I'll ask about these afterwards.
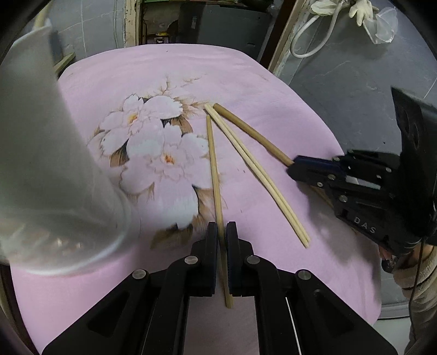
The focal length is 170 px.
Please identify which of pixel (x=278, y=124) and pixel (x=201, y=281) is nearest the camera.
Pixel (x=201, y=281)
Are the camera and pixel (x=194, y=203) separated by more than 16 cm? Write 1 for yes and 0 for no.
0
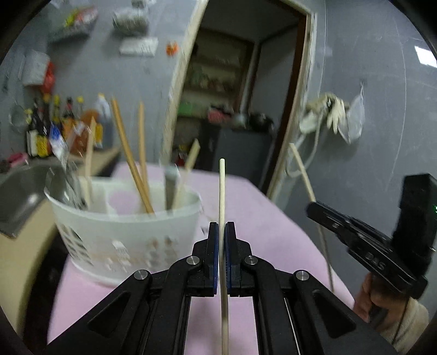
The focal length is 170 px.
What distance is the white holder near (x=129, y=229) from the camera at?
13.1 cm
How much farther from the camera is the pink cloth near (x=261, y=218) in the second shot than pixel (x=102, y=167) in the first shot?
27.3 cm
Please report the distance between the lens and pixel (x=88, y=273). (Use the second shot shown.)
14.6 cm
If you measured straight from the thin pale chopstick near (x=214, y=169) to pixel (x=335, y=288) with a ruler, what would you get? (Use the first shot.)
17.5 cm
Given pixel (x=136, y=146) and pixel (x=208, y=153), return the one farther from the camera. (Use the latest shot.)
Pixel (x=208, y=153)
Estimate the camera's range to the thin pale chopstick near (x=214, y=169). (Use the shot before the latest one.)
15.2 cm
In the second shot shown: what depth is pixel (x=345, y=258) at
60.6 cm
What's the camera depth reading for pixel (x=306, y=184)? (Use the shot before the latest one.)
16.6 cm
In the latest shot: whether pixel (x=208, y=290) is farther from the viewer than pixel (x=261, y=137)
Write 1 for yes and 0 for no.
0
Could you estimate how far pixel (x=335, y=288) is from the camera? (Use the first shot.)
11.5 cm
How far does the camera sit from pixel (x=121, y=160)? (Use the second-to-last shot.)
13.3 cm
